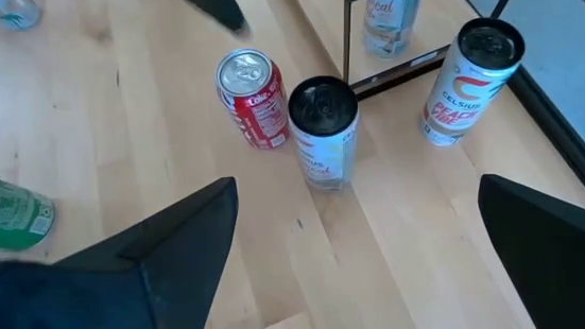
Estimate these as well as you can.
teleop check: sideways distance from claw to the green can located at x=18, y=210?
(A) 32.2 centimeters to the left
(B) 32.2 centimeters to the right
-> A
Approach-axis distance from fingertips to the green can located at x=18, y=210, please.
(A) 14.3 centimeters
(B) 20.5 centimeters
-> B
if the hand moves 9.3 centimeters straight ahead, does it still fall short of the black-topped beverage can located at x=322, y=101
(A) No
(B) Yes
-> B
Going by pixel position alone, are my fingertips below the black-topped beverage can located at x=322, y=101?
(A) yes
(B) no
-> A
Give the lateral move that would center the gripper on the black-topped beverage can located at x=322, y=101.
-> 1.2 centimeters to the left
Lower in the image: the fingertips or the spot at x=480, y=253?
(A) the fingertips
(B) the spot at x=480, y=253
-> B
